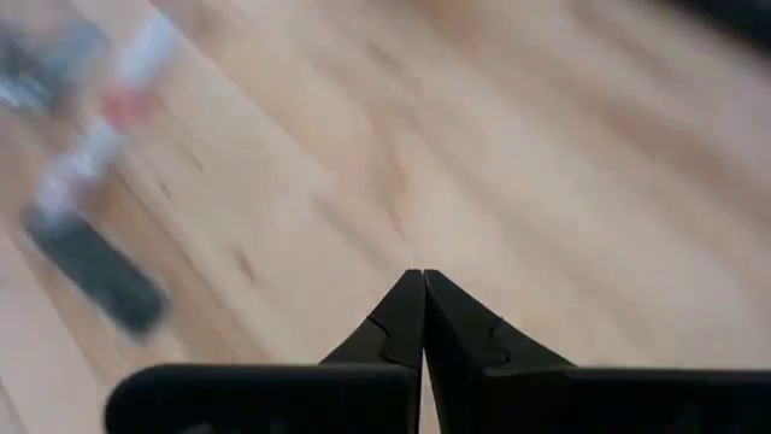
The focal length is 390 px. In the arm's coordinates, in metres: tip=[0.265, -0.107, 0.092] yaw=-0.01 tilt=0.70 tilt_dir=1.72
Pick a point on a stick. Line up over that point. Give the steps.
Stick: pixel (115, 109)
Going straight down, the gripper lands at: (432, 318)
Error right in the image ≈ -0.227 m
Error up in the image ≈ 0.150 m
Image right, in the arm's axes = (cos(yaw), sin(yaw)) = (cos(-0.01), sin(-0.01)) = (1.000, -0.010)
Image up, in the arm's axes = (-sin(yaw), cos(yaw)) = (0.010, 1.000)
Move = error right × image right + error up × image up = -0.227 × (1.000, -0.010) + 0.150 × (0.010, 1.000) = (-0.226, 0.152) m
Target = tip + move = (0.265, -0.107) + (-0.226, 0.152) = (0.039, 0.045) m
Distance to move = √((-0.226)² + 0.152²) = 0.272 m
Already lined up (within 0.02 m)? 0.272 ≥ 0.02, so no
